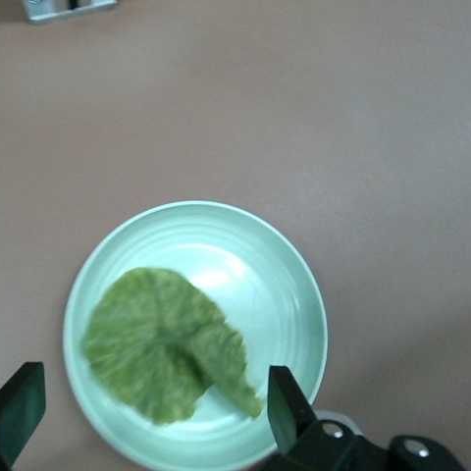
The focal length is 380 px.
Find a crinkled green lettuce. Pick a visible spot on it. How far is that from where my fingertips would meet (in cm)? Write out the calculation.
Where the fingertips would meet: pixel (156, 383), depth: about 16.4 cm
Crinkled green lettuce: pixel (159, 342), depth: about 28.7 cm
Forward = object depth - fingertip depth = 28.7 - 16.4 = 12.3 cm
Right of the fingertips: about -0.6 cm
Down from the fingertips: about 1.6 cm
Straight-line distance = sqrt(forward^2 + right^2 + down^2) = sqrt(12.3^2 + (-0.6)^2 + 1.6^2) = 12.4 cm
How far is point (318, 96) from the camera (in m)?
0.38
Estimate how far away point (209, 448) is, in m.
0.27
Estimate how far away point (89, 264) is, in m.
0.28
